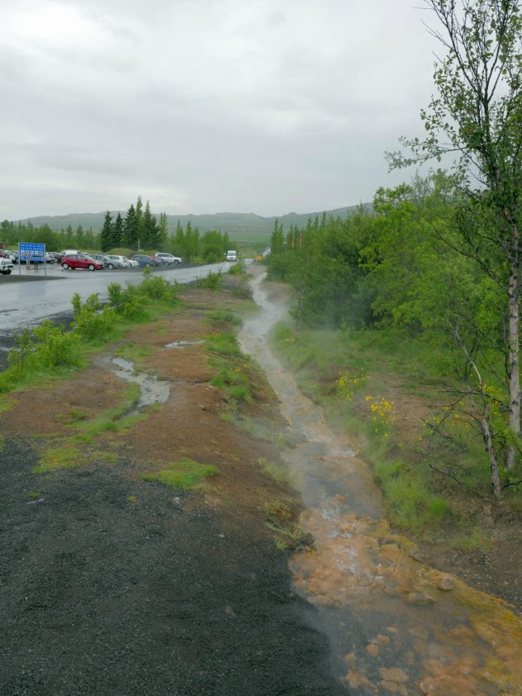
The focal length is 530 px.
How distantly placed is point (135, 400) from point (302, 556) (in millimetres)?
6292

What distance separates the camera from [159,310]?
1129 inches

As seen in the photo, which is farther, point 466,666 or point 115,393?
point 115,393

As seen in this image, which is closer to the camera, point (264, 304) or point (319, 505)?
point (319, 505)

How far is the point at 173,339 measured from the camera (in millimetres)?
21203

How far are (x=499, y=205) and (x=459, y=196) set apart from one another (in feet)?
4.97

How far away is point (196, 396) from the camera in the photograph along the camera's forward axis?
13.1 m

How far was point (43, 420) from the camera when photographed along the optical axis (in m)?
10.2

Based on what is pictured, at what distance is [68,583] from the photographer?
218 inches

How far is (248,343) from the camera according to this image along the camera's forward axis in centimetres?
2489

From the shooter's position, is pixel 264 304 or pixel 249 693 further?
pixel 264 304

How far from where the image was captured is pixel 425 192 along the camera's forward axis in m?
29.6

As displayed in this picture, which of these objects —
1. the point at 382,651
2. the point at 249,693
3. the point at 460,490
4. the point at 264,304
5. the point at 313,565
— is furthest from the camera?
the point at 264,304

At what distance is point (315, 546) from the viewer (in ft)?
25.2

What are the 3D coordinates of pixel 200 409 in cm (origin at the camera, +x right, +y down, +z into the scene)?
(-138, 139, 1219)

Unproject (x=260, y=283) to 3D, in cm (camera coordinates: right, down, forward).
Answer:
(-4, -702, 5825)

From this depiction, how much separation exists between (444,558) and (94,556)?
468 centimetres

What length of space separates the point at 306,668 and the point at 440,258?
37.9 feet

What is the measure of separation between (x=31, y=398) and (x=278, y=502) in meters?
6.13

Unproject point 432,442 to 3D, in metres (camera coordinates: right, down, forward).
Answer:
(3.35, 1.86, 10.47)

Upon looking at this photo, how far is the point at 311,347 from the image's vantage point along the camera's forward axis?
20328mm

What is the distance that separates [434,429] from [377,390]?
18.3 feet

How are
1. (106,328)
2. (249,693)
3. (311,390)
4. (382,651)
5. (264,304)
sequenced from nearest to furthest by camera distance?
(249,693)
(382,651)
(311,390)
(106,328)
(264,304)
